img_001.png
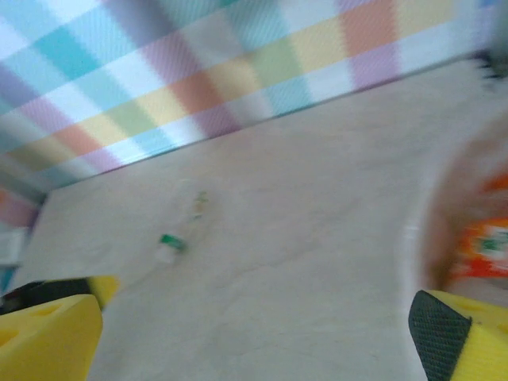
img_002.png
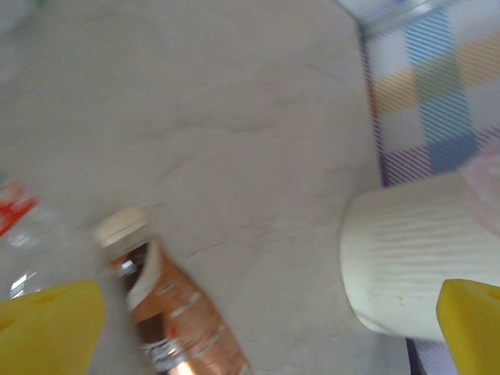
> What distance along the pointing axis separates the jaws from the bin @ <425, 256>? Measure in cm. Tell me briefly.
The bin @ <425, 256>: 24.3 cm.
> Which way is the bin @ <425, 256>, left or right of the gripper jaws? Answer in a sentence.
The answer is right.
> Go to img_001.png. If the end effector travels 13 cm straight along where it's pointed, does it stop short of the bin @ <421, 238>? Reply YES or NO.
NO.
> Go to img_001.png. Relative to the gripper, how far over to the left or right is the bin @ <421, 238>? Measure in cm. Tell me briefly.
Something like 8.7 cm to the right.
